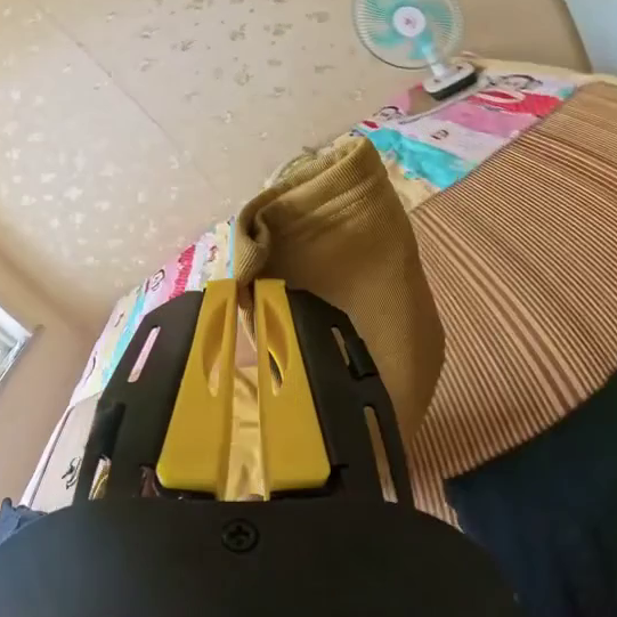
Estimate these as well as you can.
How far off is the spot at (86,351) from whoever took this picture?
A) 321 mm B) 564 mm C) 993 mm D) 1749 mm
D)
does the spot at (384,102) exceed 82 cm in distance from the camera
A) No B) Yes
B)
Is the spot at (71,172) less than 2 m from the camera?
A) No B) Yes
B)
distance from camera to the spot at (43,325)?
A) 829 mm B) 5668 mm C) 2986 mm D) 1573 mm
D)
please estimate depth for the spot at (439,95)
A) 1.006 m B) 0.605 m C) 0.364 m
A)
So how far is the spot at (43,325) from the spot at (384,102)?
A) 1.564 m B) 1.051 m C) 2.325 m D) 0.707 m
C)
